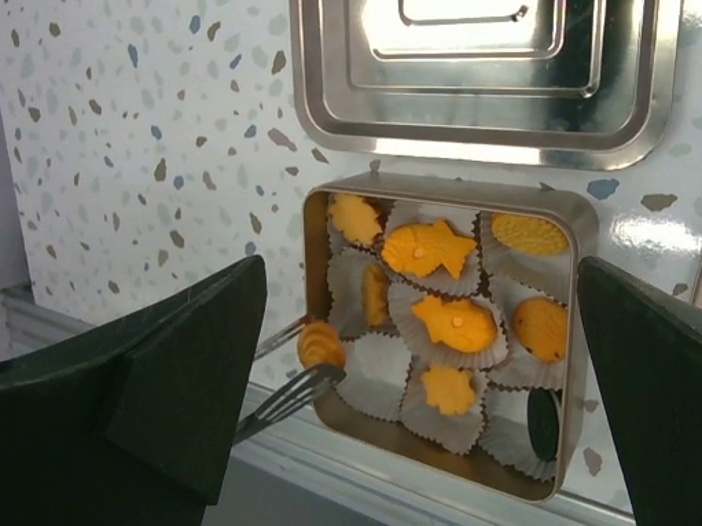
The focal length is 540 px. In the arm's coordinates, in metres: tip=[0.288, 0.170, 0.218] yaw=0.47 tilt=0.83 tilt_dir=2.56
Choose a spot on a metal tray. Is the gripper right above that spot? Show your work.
Metal tray: at (487, 11)
Going straight down, the gripper lands at: (587, 180)
Error right in the picture ≈ -0.066 m
Error up in the picture ≈ 0.103 m
Picture right, in the arm's axes = (cos(yaw), sin(yaw)) = (cos(0.47), sin(0.47)) = (0.892, 0.453)
Picture up, in the arm's axes = (-sin(yaw), cos(yaw)) = (-0.453, 0.892)
Move = error right · picture right + error up · picture up = -0.066 · (0.892, 0.453) + 0.103 · (-0.453, 0.892) = (-0.106, 0.062) m
New position = tip + move = (0.288, 0.170) + (-0.106, 0.062) = (0.182, 0.232) m
Length of the move = √((-0.106)² + 0.062²) = 0.123 m
Lined up (within 0.02 m)? 0.123 ≥ 0.02, so no
